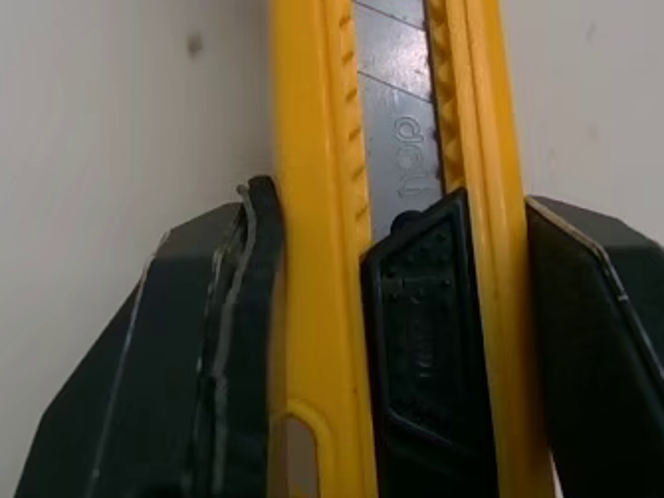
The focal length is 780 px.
The estimated depth of the surface at <304, 10> from the camera is 10.0cm.
The estimated depth of the surface at <84, 387> from the camera is 6.5cm.
The estimated depth of the surface at <395, 258> from the camera is 8.9cm.
The estimated depth of the surface at <232, 50> from the camera is 12.2cm.
